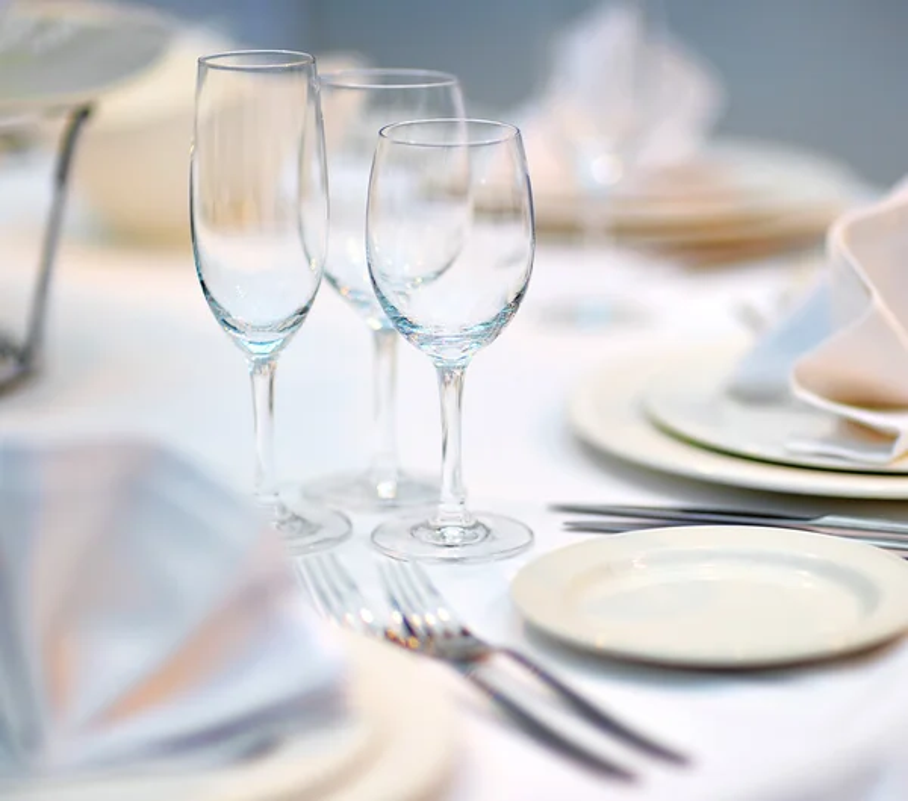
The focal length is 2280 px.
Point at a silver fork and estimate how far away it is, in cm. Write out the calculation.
Pixel: (397, 630)
Endpoints: (297, 564), (633, 779)
Size in pixels = √((633 − 297)² + (779 − 564)²) = 399 px
Real size ≈ 14.9 cm
Distance from the camera = focal length × real size / size in pixels = 2280 × 14.9 / 399 = 85.1 cm
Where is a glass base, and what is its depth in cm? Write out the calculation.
Pixel: (453, 539)
Endpoints: (373, 539), (531, 538)
Size in pixels = √((531 − 373)² + (539 − 538)²) = 158 px
Real size ≈ 6.5 cm
Distance from the camera = focal length × real size / size in pixels = 2280 × 6.5 / 158 = 93.8 cm
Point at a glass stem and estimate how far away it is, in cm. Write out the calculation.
Pixel: (385, 415)
Endpoints: (385, 329), (385, 498)
Size in pixels = 498 − 329 = 169 px
Real size ≈ 7.7 cm
Distance from the camera = focal length × real size / size in pixels = 2280 × 7.7 / 169 = 103.9 cm
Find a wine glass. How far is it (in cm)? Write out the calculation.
Pixel: (262, 236)
Endpoints: (253, 50), (289, 550)
Size in pixels = √((289 − 253)² + (550 − 50)²) = 501 px
Real size ≈ 20.2 cm
Distance from the camera = focal length × real size / size in pixels = 2280 × 20.2 / 501 = 91.9 cm
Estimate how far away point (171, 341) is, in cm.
133.0
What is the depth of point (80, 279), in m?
1.515
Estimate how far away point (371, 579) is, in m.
0.895
